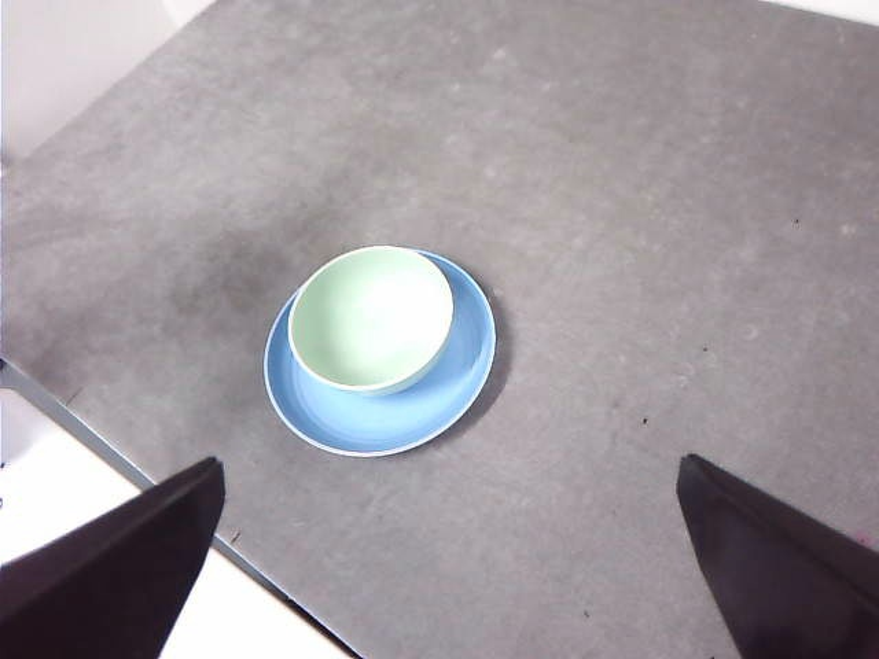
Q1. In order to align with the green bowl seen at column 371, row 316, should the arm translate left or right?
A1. Left.

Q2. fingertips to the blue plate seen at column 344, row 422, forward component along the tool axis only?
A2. About 0.342 meters.

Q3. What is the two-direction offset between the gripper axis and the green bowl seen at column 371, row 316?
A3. 0.069 meters to the left, 0.115 meters down.

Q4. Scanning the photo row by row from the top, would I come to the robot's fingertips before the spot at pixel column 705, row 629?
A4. Yes.

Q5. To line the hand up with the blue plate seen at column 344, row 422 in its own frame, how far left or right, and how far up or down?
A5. 0.088 meters to the left, 0.184 meters down.

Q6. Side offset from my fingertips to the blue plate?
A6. 0.088 meters to the left.

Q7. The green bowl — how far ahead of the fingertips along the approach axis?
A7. About 0.405 meters.

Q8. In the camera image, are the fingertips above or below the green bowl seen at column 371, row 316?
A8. Below.

